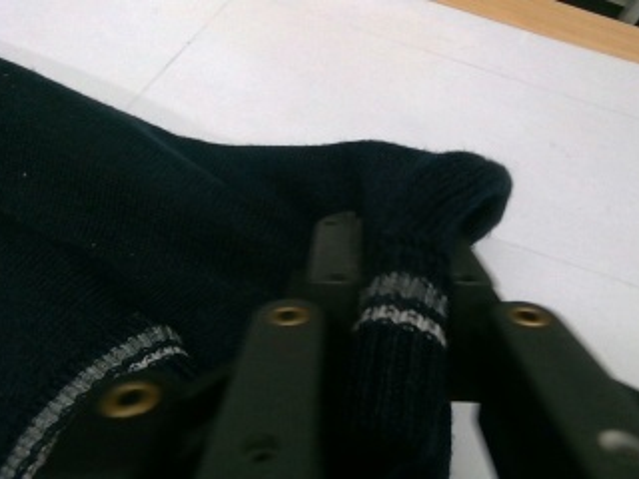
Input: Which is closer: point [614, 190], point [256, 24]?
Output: point [614, 190]
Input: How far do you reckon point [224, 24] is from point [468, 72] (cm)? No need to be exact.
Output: 12 cm
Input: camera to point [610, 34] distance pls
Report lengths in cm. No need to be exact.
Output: 28 cm
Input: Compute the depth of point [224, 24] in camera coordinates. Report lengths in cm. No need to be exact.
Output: 20 cm
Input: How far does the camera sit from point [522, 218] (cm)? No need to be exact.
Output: 16 cm
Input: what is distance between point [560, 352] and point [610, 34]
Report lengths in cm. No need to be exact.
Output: 31 cm
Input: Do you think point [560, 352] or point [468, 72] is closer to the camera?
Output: point [560, 352]
